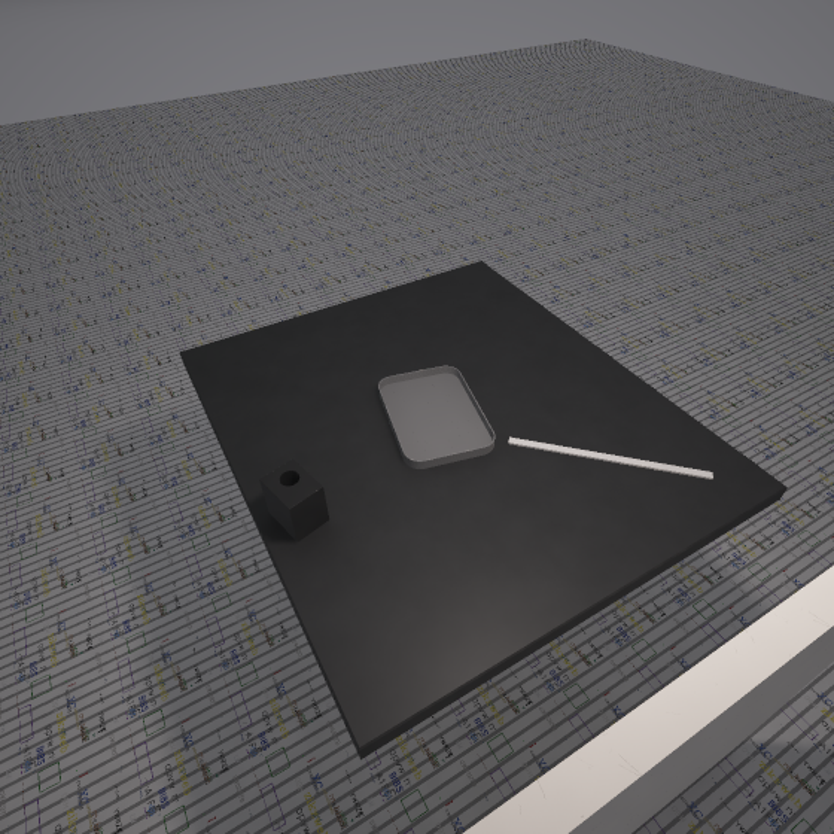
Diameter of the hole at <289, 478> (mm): 25 millimeters
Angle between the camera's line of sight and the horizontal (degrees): 43 deg
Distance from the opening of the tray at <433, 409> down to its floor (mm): 14 millimeters
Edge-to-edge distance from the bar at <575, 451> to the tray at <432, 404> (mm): 20 millimeters
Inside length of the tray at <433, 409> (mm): 190 millimeters
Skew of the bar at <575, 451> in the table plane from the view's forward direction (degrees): 75 deg
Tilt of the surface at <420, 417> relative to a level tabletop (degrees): 0 deg
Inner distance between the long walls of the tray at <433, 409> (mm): 134 millimeters
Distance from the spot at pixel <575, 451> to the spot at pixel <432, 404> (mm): 229 millimeters
